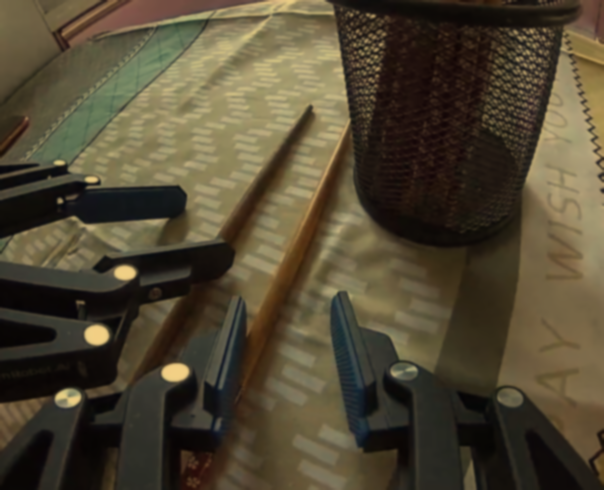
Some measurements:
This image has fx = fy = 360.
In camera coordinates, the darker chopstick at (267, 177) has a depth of 17.9 cm.
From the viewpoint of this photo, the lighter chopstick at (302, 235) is 15.1 cm away.
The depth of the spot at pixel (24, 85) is 36.6 cm.
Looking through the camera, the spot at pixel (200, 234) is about 16.6 cm away.
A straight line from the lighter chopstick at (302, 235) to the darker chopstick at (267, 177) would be 4.5 cm long.
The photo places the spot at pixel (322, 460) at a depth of 10.3 cm.
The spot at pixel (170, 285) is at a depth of 11.9 cm.
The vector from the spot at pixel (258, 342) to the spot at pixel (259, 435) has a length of 3.5 cm.
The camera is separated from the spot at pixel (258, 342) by 12.8 cm.
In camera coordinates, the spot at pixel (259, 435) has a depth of 11.1 cm.
